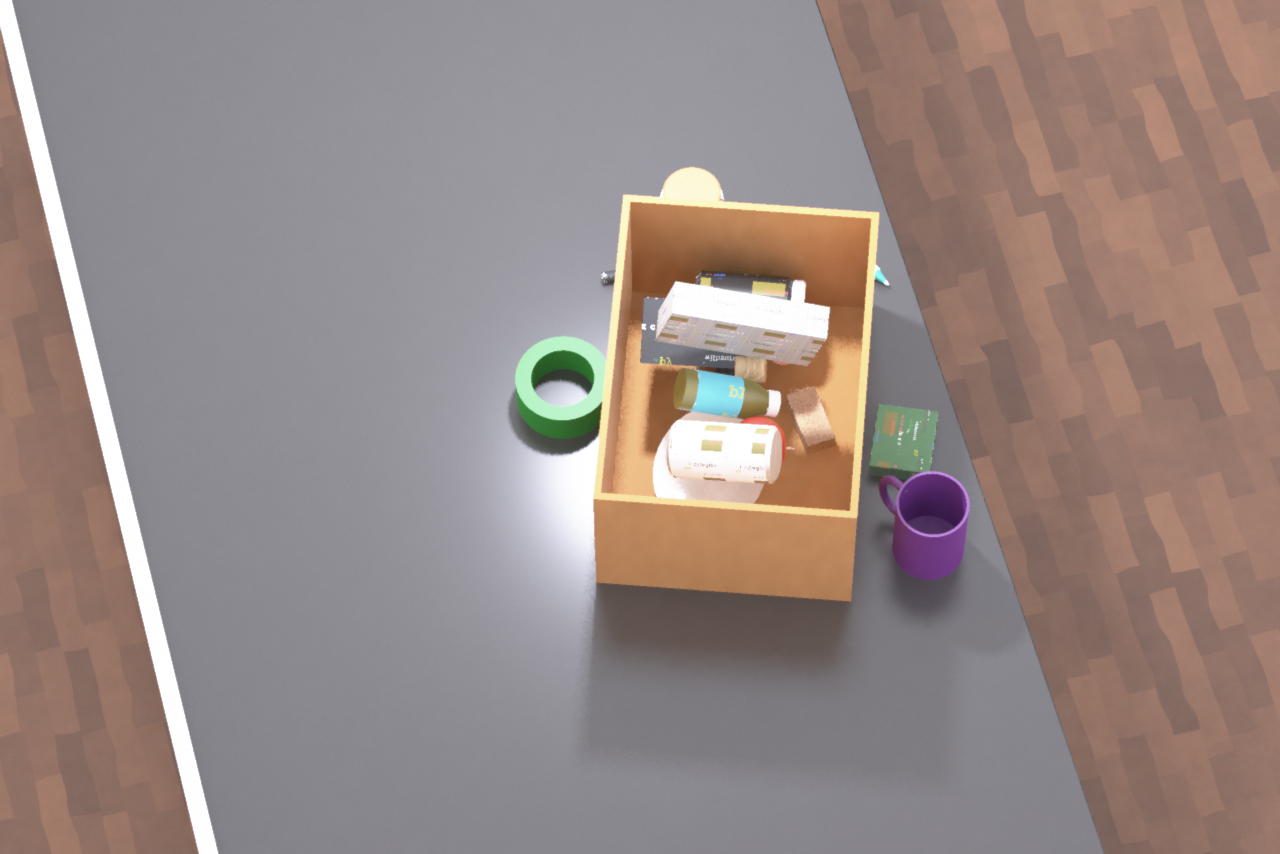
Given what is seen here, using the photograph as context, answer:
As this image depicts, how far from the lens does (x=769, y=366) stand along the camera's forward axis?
5538mm

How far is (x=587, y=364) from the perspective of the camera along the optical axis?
18.052ft

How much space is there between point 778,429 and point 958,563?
0.918 ft

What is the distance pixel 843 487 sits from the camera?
5462mm

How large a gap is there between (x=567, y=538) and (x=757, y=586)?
0.236 m

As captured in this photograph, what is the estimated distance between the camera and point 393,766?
17.403 ft

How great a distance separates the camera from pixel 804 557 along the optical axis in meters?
5.302

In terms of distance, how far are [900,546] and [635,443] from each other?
0.353 m

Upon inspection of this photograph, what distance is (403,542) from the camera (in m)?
5.437

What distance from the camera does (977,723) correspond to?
5.323 metres

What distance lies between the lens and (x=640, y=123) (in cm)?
570.0

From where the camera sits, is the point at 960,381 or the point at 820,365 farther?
the point at 960,381

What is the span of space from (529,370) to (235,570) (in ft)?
1.388

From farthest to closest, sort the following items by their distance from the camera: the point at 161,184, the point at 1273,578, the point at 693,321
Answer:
the point at 1273,578
the point at 161,184
the point at 693,321

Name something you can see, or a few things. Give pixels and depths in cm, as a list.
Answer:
- cylinder (751, 368): 536.0 cm
- box (810, 420): 547.8 cm

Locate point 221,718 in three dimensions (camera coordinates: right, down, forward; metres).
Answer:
(-0.485, 0.338, 5.334)

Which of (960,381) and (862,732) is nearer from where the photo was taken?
(862,732)

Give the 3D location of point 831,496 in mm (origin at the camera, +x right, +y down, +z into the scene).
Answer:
(227, 82, 5456)
